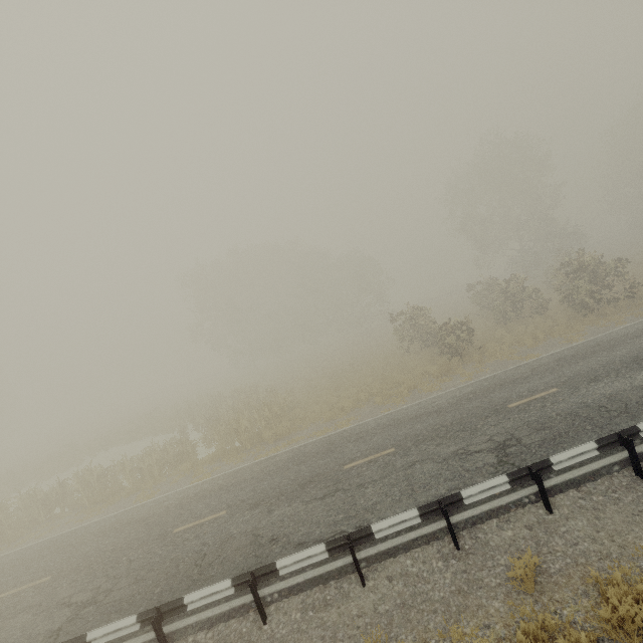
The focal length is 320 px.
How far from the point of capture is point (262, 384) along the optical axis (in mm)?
31984

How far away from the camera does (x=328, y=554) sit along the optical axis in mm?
6594

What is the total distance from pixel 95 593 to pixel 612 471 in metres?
13.1

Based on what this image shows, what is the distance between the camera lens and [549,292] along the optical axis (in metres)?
28.7

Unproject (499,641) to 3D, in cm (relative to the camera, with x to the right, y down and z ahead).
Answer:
(260, 467, 469)

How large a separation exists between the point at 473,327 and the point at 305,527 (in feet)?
69.5

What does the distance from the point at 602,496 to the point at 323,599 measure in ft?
19.5

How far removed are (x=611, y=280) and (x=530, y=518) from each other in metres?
18.1

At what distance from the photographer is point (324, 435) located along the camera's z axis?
14.6 metres

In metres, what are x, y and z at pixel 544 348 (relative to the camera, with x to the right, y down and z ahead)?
(11.00, 1.32, 15.90)

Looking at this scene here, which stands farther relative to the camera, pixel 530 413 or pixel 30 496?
pixel 30 496

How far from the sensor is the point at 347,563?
270 inches

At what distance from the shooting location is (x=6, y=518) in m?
15.9

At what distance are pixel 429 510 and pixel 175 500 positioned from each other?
10.6 meters

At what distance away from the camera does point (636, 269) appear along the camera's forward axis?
2375 cm

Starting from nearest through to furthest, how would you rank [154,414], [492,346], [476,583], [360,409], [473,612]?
[473,612]
[476,583]
[360,409]
[492,346]
[154,414]

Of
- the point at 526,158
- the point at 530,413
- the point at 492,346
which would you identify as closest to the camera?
the point at 530,413

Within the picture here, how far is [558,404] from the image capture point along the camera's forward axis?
9.87 metres

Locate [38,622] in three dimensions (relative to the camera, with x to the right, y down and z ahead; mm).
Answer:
(-7312, 7780, 8312)

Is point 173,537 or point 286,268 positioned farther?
point 286,268

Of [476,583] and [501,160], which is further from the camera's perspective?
[501,160]
